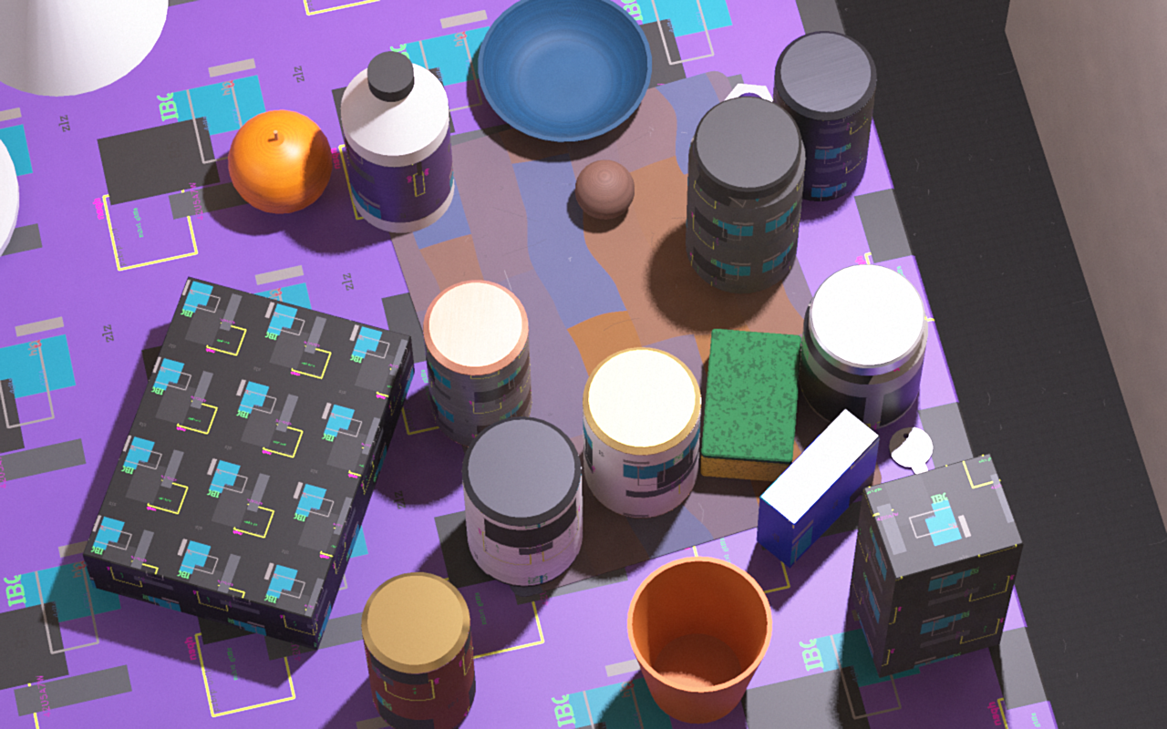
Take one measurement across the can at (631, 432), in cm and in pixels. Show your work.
True span ≈ 7.2 cm
Edge pixels: (583, 432), (698, 432)
Span in the image = 698 - 583 = 115 px
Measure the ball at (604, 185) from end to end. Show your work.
True span ≈ 3.9 cm
Edge pixels: (604, 159), (604, 219)
Span in the image = 219 - 159 = 60 px
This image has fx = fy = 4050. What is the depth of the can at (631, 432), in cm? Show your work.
Distance = focal length × true span / span in the image = 4050 × 7.2 / 115 = 253.6 cm
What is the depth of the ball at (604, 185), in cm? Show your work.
Distance = focal length × true span / span in the image = 4050 × 3.9 / 60 = 263.2 cm
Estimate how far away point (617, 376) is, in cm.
253.4
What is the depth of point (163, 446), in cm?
257.6
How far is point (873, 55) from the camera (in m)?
3.675
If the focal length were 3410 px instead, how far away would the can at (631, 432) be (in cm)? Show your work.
Distance = focal length × true span / span in the image = 3410 × 7.2 / 115 = 213.5 cm
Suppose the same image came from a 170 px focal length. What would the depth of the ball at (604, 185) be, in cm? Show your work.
Distance = focal length × true span / span in the image = 170 × 3.9 / 60 = 11.1 cm
